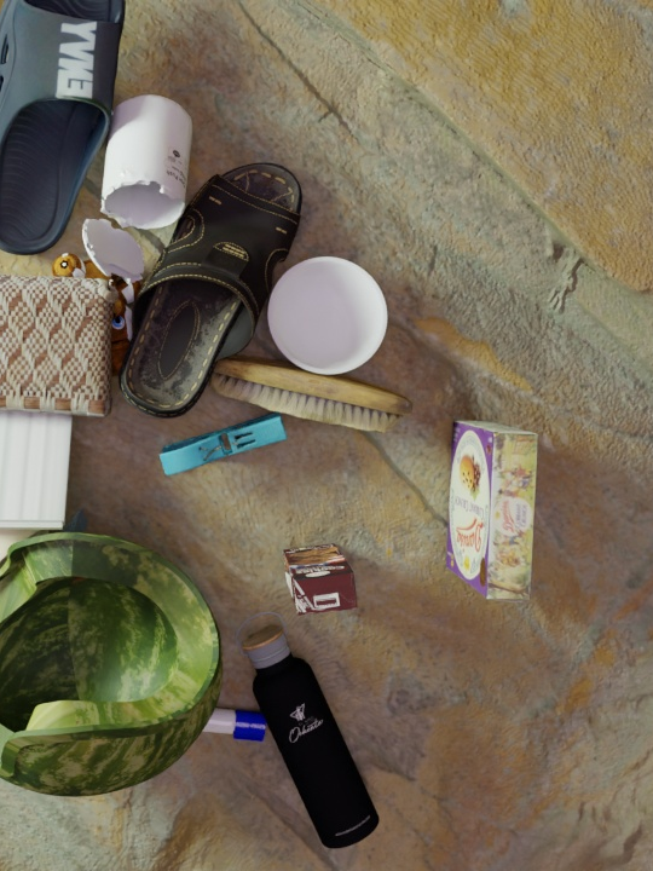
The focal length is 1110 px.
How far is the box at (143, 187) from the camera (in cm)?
98.8
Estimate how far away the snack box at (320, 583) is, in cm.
101.0
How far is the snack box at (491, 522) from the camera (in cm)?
100.6
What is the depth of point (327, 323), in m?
1.018
